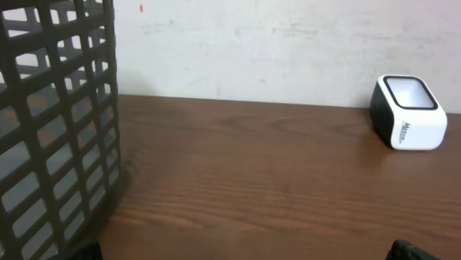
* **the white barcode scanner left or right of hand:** Right
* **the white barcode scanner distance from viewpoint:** 17.2 inches
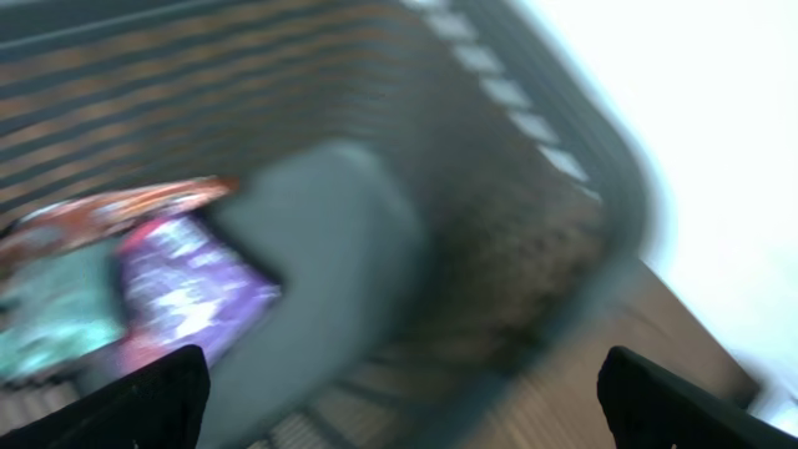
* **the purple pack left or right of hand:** Left
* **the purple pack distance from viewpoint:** 13.0 inches
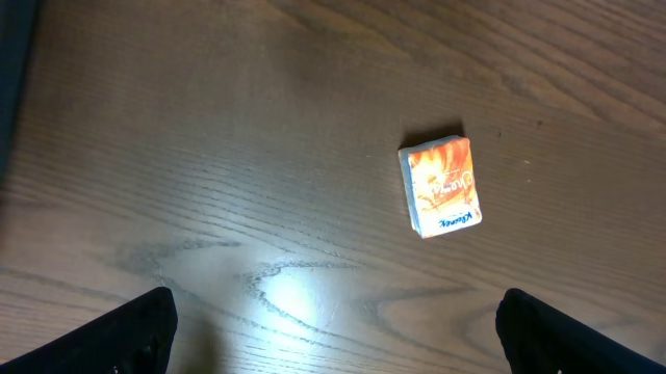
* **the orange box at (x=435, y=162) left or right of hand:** Right
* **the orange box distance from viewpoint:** 10.3 inches
